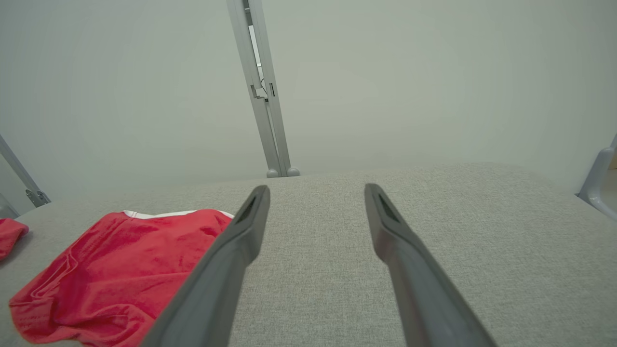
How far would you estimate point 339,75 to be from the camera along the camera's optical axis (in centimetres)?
60.9

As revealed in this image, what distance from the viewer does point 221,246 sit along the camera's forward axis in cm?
7.4

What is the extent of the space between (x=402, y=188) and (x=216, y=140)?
577 mm

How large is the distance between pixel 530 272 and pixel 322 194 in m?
0.257

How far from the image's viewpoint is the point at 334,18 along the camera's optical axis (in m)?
0.548

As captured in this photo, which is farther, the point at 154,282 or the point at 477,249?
the point at 477,249

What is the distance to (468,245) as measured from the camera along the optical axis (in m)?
0.257

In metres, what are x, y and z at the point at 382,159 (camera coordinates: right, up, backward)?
(0.228, 0.043, -0.714)

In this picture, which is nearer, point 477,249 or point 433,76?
point 477,249

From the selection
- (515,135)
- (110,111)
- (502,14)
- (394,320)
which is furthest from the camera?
(110,111)

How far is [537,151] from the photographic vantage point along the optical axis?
65.5cm

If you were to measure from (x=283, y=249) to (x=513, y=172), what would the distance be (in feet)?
1.297

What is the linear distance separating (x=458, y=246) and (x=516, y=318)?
0.080 metres

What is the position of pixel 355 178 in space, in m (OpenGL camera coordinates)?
(0.085, -0.009, -0.416)

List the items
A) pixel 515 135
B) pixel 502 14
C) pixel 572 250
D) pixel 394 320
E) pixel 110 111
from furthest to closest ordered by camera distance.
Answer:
1. pixel 110 111
2. pixel 515 135
3. pixel 502 14
4. pixel 572 250
5. pixel 394 320

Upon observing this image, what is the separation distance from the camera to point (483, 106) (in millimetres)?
611

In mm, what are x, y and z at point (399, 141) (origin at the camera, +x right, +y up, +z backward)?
(265, 91, -682)

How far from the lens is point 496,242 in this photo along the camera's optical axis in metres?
0.256

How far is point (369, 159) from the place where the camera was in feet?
2.356

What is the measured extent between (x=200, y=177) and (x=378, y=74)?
0.637 m

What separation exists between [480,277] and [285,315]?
18.8cm

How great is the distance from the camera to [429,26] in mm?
537

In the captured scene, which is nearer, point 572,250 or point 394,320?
point 394,320
